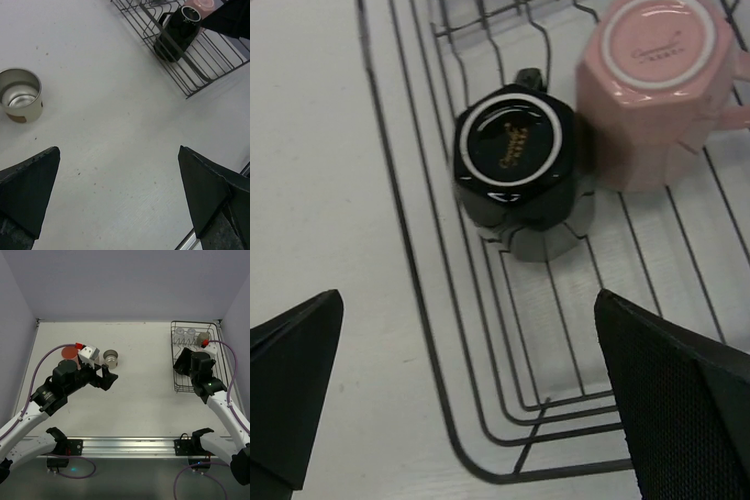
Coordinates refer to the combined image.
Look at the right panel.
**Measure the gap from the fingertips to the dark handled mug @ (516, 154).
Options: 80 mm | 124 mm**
80 mm

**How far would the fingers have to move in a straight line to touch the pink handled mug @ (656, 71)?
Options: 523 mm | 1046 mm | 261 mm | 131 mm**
131 mm

